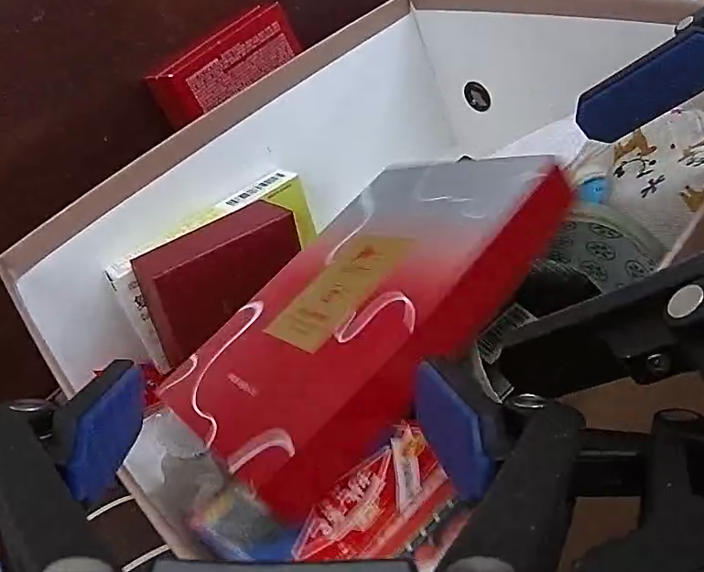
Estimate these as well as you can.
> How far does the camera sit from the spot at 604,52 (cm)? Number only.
33.7
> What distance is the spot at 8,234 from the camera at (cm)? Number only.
40.0
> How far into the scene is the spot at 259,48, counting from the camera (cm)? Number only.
46.2
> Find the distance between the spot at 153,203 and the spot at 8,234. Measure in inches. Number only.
4.8
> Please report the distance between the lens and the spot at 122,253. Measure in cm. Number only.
34.2
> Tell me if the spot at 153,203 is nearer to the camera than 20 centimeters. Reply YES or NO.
NO
